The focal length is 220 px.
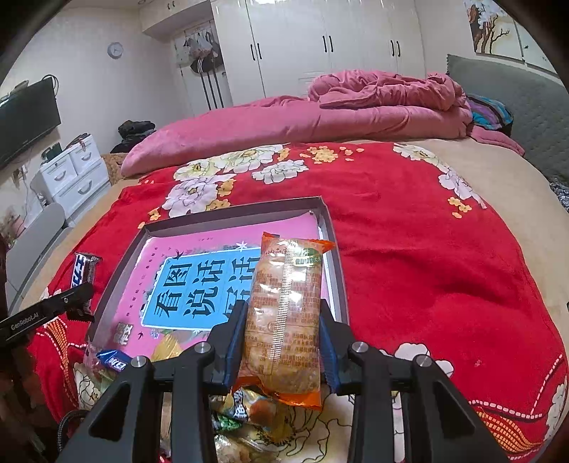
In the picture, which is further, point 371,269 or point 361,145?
point 361,145

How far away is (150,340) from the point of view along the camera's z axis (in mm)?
203

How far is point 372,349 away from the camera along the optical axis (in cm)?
7.5

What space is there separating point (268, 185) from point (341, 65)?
2460 mm

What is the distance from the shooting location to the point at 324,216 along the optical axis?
27.7cm

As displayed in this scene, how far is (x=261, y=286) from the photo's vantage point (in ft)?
0.37

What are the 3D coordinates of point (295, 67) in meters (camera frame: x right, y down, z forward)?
(0.147, -2.028, 1.807)

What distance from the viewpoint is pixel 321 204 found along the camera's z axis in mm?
284

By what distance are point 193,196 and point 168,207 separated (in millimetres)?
58

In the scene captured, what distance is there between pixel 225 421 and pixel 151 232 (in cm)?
32.6

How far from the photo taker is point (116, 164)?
1.26m

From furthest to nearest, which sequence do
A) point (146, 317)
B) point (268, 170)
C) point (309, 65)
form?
point (309, 65) > point (268, 170) > point (146, 317)

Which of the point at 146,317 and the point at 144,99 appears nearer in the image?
the point at 146,317

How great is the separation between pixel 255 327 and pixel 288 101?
3.117ft

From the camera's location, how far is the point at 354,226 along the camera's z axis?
0.908 feet

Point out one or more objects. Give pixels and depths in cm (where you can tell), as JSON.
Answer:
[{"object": "rolled pink quilt", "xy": [320, 118], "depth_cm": 55.3}, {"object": "bar", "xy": [82, 270]}, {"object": "red flowered blanket", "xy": [408, 249], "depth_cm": 22.0}]

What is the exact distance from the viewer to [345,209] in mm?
299

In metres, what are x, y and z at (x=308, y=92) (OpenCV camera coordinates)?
(0.119, -0.706, 0.796)
